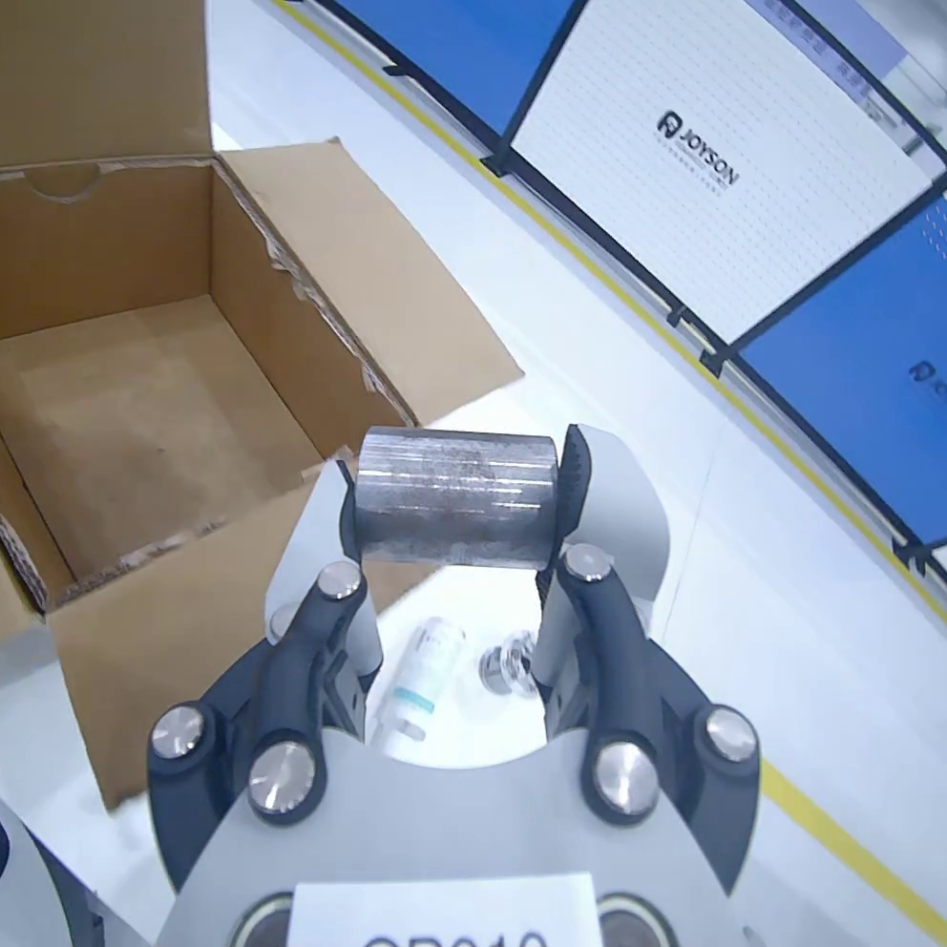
Prompt: To move the cardboard box at (x=126, y=328) to the centre of the picture, should it be slid right or left?
Response: Right

Prompt: To hold on to the cardboard box at (x=126, y=328) for as long as possible while panning, which way should the camera go, left or right?
Response: Left

